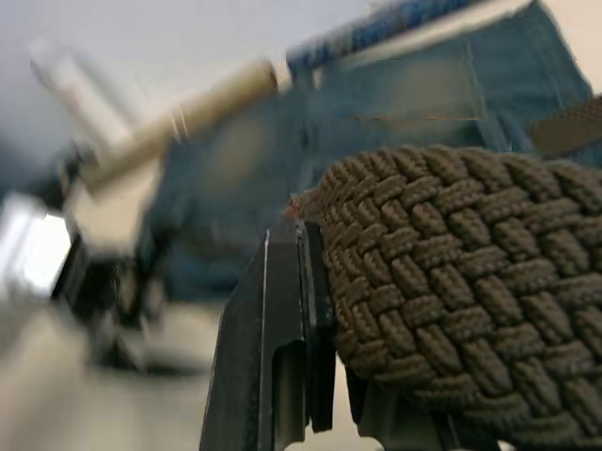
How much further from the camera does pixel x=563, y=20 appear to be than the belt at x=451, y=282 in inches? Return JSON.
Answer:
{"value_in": 13.7}
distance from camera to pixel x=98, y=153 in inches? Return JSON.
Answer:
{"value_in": 35.0}
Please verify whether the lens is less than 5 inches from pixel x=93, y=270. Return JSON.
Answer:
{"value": false}
